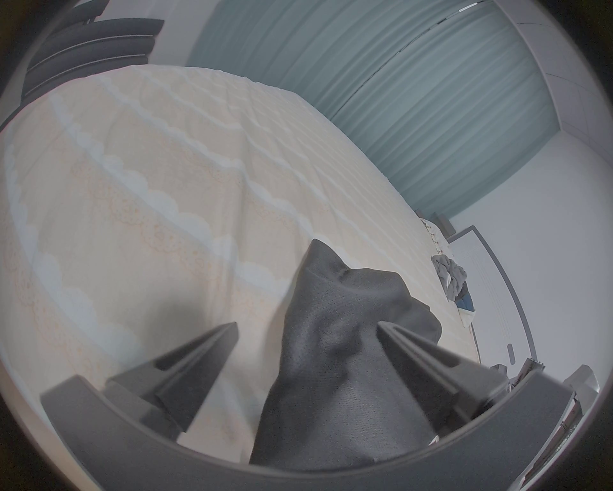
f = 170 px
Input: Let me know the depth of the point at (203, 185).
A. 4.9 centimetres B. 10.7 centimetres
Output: B
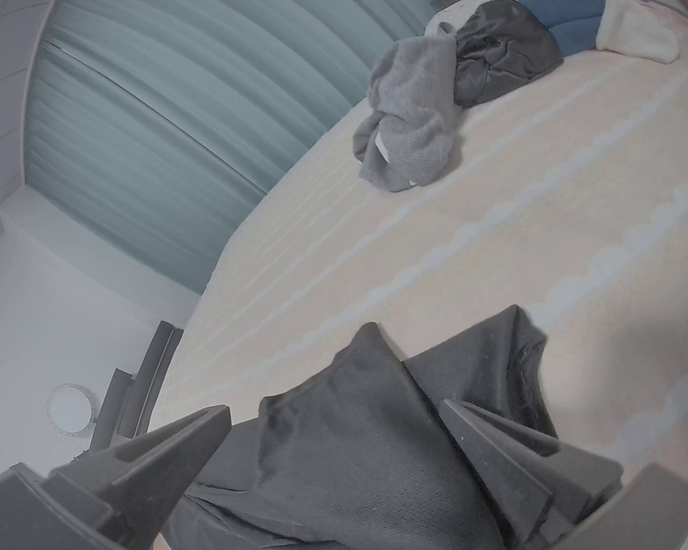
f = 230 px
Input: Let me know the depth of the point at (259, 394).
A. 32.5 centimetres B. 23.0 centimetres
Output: B
